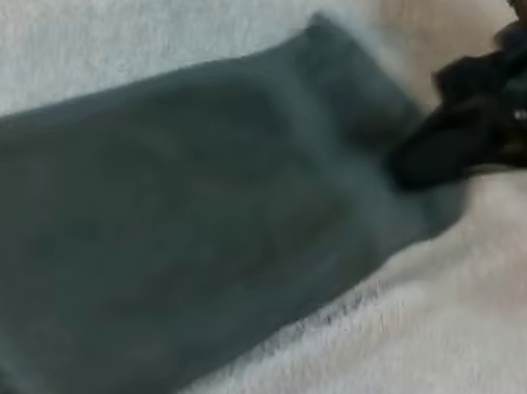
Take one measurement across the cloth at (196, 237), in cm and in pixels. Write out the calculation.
Real size ≈ 14.2 cm
Endpoints: (128, 87), (247, 350)
Size in pixels = √((247 - 128)² + (350 - 87)²) = 289 px
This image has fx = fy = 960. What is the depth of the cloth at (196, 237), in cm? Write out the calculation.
Distance from the camera = focal length × real size / size in pixels = 960 × 14.2 / 289 = 47.2 cm
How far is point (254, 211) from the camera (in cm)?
48.6
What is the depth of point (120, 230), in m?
0.44
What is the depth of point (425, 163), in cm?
49.8
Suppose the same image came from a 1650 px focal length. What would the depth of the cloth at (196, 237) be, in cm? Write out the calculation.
Distance from the camera = focal length × real size / size in pixels = 1650 × 14.2 / 289 = 81.1 cm
